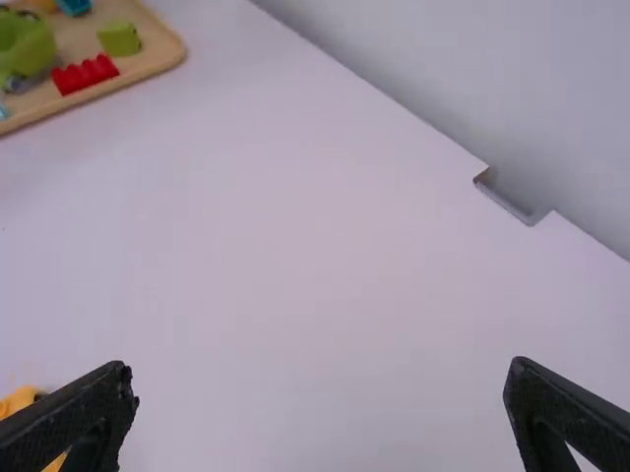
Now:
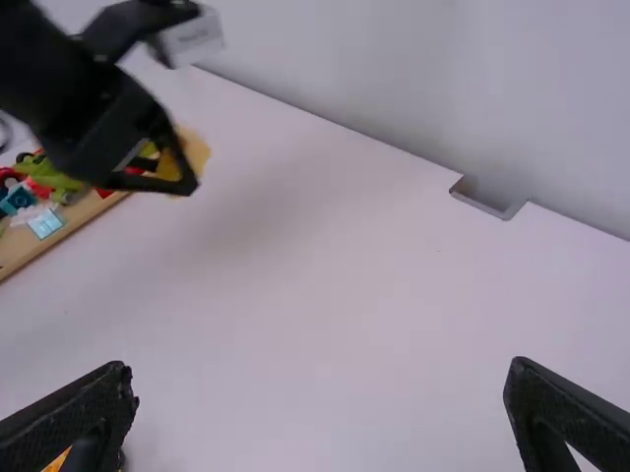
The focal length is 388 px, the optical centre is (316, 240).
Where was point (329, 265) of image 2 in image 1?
[334, 237]
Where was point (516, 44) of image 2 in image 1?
[610, 35]
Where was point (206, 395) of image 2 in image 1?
[175, 363]
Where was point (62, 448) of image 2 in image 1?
on the gripper
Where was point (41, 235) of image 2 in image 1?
out of view
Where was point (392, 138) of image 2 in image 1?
[415, 106]
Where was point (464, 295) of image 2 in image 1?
[478, 300]
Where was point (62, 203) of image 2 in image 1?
[5, 89]
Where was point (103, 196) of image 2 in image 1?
[64, 92]
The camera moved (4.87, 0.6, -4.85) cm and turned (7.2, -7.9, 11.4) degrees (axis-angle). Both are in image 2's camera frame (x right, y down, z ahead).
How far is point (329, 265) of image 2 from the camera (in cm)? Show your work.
Same point in image 1: (334, 237)
Lens distortion: small
Without the rotation = (334, 237) rotated by (-7.2, 7.9, -11.4) degrees = (392, 277)
Disparity in x = 392 - 329 = 63 px
Pixels from centre = 392 - 316 = 76 px
Depth = (focal length * move right - pixels from centre * move ahead) / disparity = (388 * 4.87 - 76 * (-4.85)) / 63 = (1889.56 - (-368.6)) / 63 = 2258.16 / 63 = 35.8 cm
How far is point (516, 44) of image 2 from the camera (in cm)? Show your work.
Same point in image 1: (610, 35)
Lens distortion: small
Without the rotation = (610, 35) rotated by (-7.2, 7.9, -11.4) degrees = (633, 15)
Disparity in x = 633 - 516 = 117 px
Pixels from centre = 633 - 316 = 317 px
Depth = (focal length * move right - pixels from centre * move ahead) / disparity = (388 * 4.87 - 317 * (-4.85)) / 117 = (1889.56 - (-1537.45)) / 117 = 3427.01 / 117 = 29.3 cm
